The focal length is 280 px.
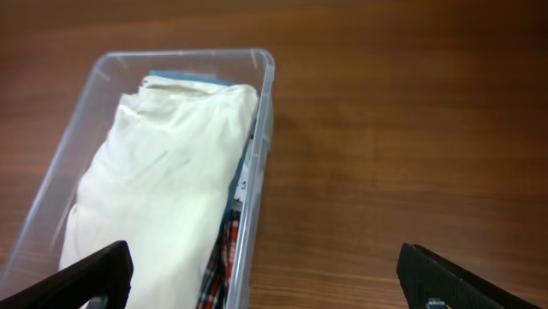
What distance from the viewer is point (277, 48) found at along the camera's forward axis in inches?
21.48

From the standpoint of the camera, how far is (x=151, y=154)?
32.3 cm

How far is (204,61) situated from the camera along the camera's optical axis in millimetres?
400

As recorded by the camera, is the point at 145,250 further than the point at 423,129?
No

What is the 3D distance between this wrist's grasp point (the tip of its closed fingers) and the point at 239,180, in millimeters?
232

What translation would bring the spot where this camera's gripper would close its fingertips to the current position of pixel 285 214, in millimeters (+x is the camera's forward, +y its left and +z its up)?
(319, -21, -55)

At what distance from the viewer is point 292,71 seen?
20.38 inches

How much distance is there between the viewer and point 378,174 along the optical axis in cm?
41.4

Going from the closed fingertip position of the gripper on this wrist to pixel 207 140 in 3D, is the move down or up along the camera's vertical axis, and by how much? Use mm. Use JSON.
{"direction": "up", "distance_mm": 50}

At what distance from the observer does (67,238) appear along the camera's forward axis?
30.9cm

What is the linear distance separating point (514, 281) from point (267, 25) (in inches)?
22.53

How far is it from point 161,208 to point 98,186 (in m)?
0.086

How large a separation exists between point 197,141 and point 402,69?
375 mm

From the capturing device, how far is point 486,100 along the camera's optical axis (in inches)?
17.05

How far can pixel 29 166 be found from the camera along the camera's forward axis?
0.531 m

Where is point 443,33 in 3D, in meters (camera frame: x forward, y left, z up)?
(0.496, -0.311, 0.217)

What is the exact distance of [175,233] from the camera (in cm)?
29.0

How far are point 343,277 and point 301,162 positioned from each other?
0.174 metres

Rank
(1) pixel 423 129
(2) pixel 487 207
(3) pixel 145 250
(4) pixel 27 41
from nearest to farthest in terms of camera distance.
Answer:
(3) pixel 145 250 < (2) pixel 487 207 < (1) pixel 423 129 < (4) pixel 27 41

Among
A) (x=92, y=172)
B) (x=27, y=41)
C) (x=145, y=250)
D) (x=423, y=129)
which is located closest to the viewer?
(x=145, y=250)

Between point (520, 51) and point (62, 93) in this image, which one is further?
point (62, 93)

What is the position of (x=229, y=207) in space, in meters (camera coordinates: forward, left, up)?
(0.310, 0.047, -0.060)

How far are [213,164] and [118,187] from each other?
0.368 ft

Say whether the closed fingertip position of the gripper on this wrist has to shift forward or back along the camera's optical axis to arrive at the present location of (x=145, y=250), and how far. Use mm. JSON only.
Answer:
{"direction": "forward", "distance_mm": 192}

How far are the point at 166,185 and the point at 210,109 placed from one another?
0.335ft

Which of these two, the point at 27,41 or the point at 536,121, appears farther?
the point at 27,41

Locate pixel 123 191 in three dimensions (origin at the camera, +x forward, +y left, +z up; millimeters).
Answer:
(312, 167, -43)
